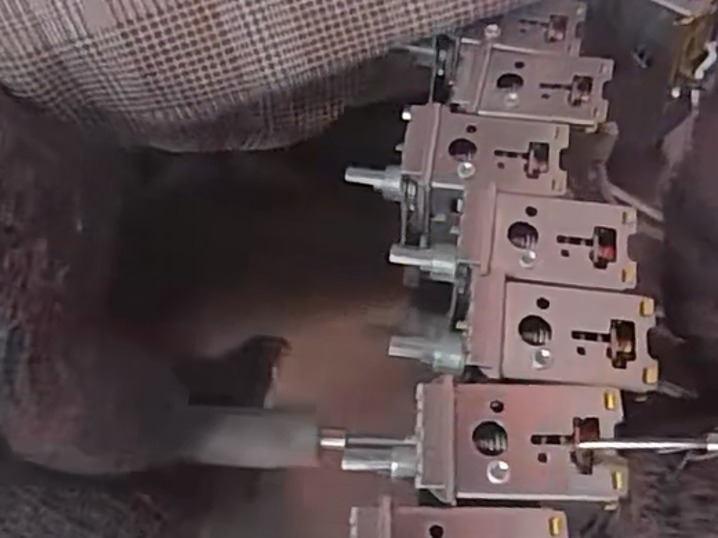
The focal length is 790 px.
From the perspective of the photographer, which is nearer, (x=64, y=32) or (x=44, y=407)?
(x=44, y=407)

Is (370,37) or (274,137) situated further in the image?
(274,137)

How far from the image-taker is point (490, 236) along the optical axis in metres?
0.173

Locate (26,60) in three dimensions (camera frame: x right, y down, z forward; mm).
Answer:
(-78, -49, 187)

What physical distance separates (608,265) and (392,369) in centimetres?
12.2

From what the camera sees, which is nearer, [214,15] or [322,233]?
[214,15]

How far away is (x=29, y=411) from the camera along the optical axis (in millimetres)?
132

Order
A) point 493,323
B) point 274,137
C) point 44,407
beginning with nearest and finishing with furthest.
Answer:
point 44,407, point 493,323, point 274,137

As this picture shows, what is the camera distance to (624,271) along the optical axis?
0.551 feet

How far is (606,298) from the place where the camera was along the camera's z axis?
0.164 meters

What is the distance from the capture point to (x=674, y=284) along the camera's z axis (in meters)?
0.182

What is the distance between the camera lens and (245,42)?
0.642ft

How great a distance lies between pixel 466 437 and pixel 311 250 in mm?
148

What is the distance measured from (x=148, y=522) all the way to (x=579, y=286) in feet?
0.316

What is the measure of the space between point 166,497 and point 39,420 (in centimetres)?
2.5

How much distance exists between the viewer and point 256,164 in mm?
282

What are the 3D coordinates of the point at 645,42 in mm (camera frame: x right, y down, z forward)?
(90, -71, 246)

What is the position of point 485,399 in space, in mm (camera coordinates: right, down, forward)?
(24, 25, 150)

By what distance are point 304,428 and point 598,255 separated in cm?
7.4

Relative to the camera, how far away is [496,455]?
5.69 inches

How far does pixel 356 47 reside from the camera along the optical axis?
0.201 meters

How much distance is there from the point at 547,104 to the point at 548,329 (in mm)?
64

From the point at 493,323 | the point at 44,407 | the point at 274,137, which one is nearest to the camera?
the point at 44,407
